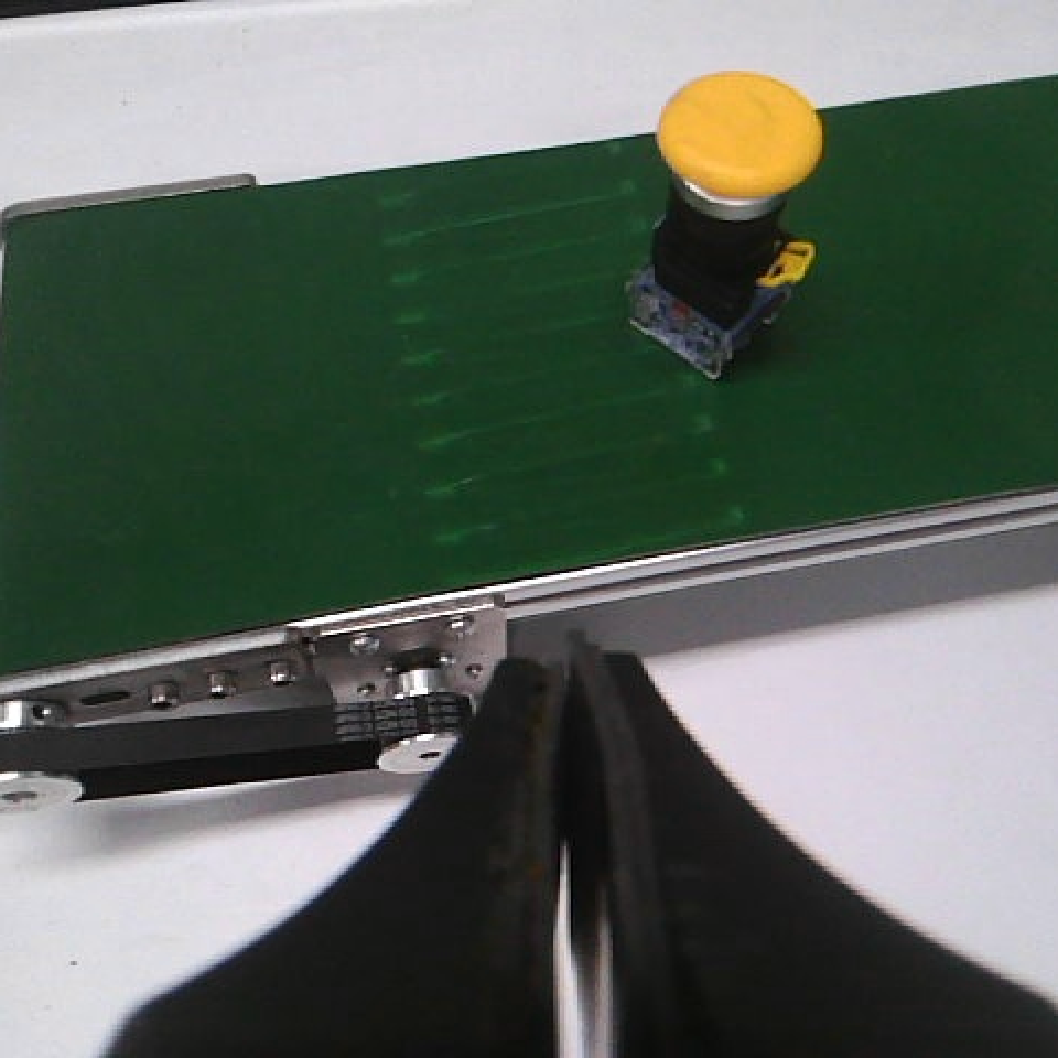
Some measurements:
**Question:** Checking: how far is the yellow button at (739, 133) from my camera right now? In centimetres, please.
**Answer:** 24.7 centimetres

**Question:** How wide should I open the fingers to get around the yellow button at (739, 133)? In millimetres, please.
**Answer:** 37 millimetres

